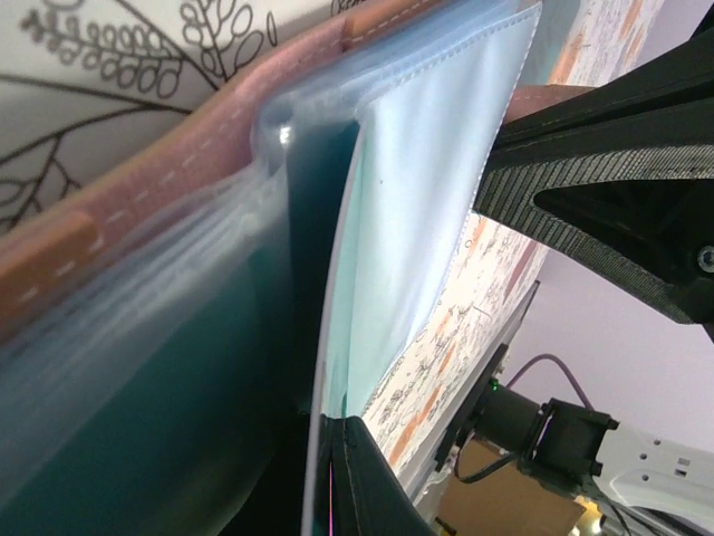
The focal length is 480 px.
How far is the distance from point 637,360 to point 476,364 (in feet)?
1.395

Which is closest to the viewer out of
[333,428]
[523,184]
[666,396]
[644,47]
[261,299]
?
[261,299]

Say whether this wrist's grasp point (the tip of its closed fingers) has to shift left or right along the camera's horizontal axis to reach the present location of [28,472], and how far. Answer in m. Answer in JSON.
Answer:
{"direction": "left", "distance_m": 0.023}

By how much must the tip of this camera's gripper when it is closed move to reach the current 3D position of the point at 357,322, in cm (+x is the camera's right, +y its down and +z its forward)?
(0.6, -2.3, 0.4)

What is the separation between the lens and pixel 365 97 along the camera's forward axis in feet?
0.208

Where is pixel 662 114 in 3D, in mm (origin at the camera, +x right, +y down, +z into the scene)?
(66, -34, 110)

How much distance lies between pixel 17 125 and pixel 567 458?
0.537 metres

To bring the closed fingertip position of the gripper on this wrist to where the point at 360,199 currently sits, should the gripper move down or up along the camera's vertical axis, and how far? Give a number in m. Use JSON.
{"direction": "up", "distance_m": 0.045}

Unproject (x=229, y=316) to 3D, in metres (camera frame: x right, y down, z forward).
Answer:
(-0.016, 0.006, 0.059)

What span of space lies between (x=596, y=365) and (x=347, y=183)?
0.838 metres

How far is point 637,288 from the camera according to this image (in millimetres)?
137

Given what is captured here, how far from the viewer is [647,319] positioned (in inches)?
29.25

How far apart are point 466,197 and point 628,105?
1.64 inches

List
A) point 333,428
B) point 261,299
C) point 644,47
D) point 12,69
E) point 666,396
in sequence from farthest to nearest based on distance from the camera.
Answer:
point 666,396, point 644,47, point 333,428, point 261,299, point 12,69

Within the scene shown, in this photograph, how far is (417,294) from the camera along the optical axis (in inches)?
4.97

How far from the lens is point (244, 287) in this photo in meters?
0.059

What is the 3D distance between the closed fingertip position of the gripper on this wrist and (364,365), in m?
0.025

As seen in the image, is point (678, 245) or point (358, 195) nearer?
point (358, 195)

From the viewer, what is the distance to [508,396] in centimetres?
53.4

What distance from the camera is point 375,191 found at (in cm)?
8.0

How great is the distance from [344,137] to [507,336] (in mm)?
639

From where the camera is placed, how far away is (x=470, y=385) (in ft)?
1.662

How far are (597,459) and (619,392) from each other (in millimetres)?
379

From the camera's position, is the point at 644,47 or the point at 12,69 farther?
the point at 644,47

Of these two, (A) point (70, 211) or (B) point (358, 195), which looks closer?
(A) point (70, 211)

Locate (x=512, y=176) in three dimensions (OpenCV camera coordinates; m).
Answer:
(0.037, -0.022, 0.117)

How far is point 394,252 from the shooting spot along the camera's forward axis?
10.0 centimetres
